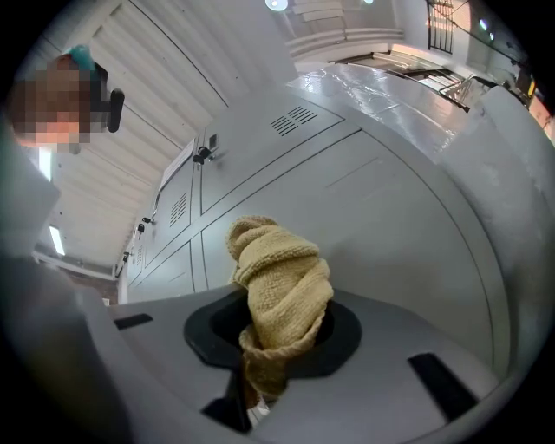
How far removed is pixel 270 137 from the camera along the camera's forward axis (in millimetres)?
200

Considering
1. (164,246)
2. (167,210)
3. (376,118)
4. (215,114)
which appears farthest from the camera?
(215,114)

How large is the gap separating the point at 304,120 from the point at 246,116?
0.615 feet

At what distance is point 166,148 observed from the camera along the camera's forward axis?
1.174 m

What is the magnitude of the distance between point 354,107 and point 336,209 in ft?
0.583

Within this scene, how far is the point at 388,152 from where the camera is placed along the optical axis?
0.360ft

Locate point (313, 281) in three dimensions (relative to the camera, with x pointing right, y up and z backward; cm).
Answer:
(2.2, -3.9, -7.3)

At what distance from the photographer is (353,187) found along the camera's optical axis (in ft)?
0.378

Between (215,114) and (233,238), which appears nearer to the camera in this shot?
(233,238)

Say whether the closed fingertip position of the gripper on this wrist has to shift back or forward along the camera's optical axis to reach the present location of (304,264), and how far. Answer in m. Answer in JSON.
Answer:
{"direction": "back", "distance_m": 0.028}

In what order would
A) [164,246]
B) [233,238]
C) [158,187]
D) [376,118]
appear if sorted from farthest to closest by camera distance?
1. [158,187]
2. [164,246]
3. [376,118]
4. [233,238]

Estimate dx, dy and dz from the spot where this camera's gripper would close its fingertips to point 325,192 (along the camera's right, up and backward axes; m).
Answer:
(0.055, 0.079, -0.019)

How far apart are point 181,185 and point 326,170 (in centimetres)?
34.8

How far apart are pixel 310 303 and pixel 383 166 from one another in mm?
141

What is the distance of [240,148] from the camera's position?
225mm

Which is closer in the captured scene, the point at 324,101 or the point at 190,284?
the point at 190,284

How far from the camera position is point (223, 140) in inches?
11.08

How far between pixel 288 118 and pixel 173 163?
0.495 m

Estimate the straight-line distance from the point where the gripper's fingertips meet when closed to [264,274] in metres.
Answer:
0.036

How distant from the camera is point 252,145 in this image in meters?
0.212

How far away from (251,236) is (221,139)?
12.50 inches

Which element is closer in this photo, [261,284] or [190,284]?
[261,284]

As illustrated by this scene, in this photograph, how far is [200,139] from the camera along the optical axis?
382 mm

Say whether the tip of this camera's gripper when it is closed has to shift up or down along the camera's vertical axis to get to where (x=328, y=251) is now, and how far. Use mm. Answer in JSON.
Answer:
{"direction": "up", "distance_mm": 24}

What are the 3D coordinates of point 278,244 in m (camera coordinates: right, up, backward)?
(0.001, -0.017, -0.080)

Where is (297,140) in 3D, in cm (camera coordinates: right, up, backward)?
(2.9, 11.0, -17.0)

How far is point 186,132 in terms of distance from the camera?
3.797 ft
